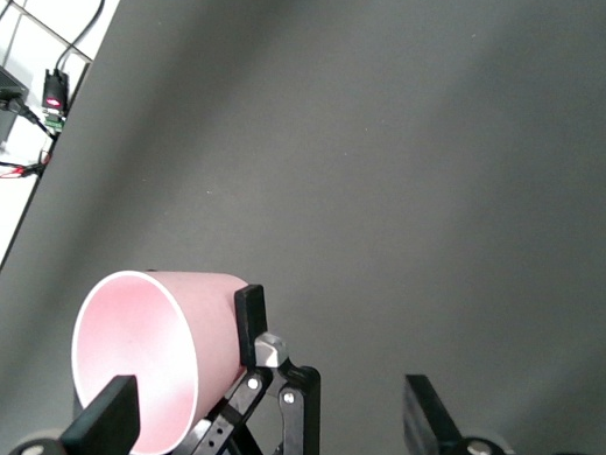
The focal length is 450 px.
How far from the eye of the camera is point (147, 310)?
228 millimetres

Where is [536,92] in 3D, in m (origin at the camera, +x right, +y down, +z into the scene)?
(0.276, -0.159, 0.538)

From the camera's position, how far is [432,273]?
0.634 meters

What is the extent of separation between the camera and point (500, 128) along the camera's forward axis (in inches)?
21.97

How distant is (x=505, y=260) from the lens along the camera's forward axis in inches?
23.92

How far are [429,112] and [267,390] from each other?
0.456m

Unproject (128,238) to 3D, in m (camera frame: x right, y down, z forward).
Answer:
(-0.279, 0.018, 0.715)

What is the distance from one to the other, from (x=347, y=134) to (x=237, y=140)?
0.154m

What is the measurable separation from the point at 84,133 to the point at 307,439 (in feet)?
2.032

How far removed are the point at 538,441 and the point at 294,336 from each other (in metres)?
0.401

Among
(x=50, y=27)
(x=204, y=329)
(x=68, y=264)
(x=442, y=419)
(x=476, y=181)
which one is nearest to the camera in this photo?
(x=442, y=419)

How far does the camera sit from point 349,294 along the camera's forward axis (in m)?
0.669

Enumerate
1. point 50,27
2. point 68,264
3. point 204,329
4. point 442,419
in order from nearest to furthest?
point 442,419 < point 204,329 < point 50,27 < point 68,264

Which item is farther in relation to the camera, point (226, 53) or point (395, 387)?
point (395, 387)

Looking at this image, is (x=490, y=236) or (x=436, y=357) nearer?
(x=490, y=236)

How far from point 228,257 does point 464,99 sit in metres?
0.394

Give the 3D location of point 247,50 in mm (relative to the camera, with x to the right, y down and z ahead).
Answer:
(-73, -231, 590)

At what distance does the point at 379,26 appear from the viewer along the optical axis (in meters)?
0.549

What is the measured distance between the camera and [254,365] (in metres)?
0.208

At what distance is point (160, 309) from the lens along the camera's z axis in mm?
232

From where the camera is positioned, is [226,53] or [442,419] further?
[226,53]

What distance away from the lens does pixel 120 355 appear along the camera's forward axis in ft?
0.736

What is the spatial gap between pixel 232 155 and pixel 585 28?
1.482 ft
